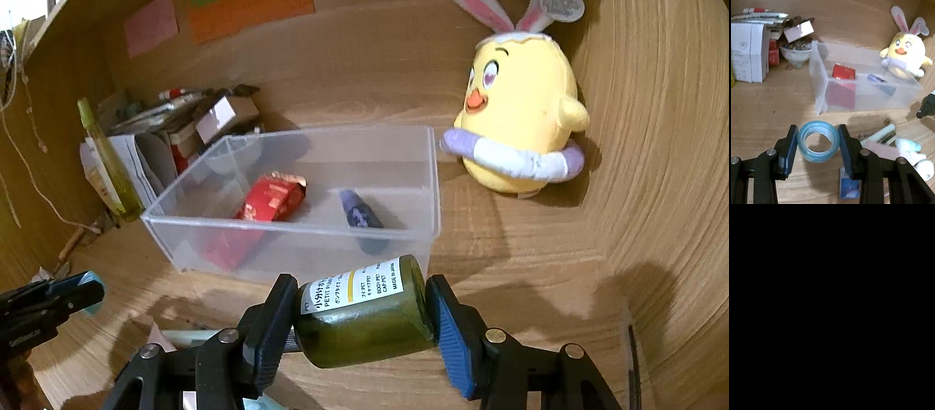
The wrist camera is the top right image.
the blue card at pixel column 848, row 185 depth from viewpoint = 13.9 cm
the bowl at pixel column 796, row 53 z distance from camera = 28.5 cm
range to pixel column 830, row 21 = 34.2 cm
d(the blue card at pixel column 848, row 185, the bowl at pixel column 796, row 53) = 29.3 cm
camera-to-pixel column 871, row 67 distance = 37.5 cm
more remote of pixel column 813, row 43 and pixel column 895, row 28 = pixel column 895, row 28
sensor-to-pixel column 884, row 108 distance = 27.7 cm
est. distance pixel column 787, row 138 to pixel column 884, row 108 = 24.3 cm
